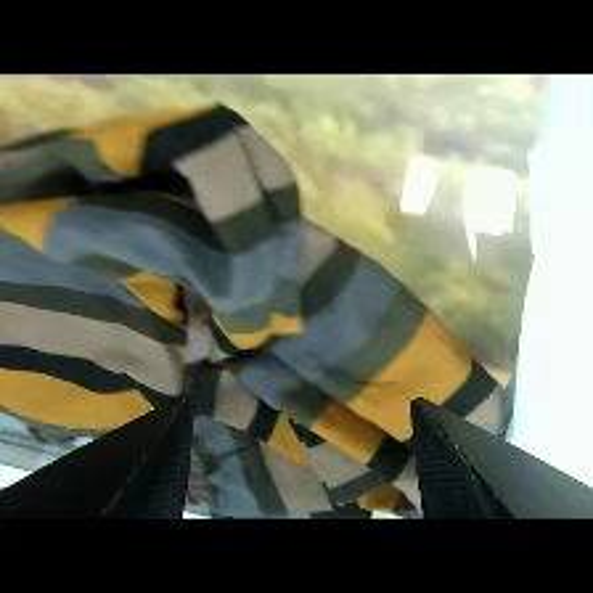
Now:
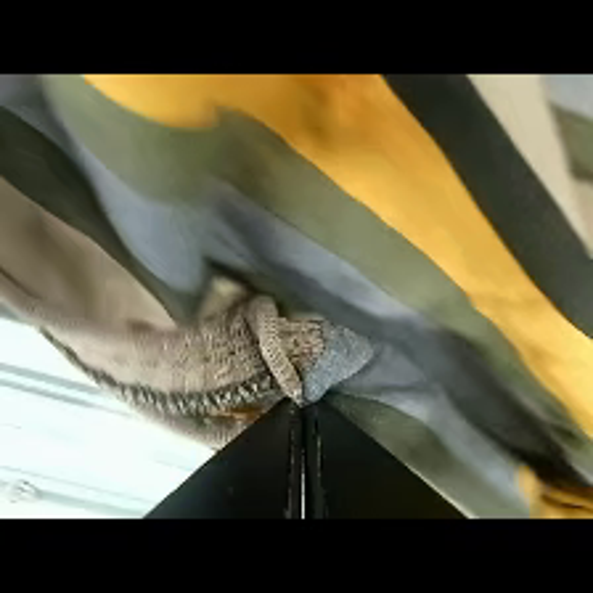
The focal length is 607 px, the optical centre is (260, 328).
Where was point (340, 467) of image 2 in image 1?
on the gripper
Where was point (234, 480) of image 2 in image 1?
on the gripper
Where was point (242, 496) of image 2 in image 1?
on the gripper
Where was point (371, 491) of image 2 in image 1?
on the gripper
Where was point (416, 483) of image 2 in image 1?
on the gripper
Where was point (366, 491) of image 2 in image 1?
on the gripper
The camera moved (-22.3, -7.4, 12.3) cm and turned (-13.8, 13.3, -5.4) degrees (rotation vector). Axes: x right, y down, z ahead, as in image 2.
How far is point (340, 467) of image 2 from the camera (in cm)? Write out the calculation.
Same point in image 1: it moves with the camera, so can't triangulate
Depth by eye ~ 12.4 cm
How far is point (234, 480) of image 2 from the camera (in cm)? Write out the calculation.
Same point in image 1: it moves with the camera, so can't triangulate
Depth by eye ~ 11.6 cm
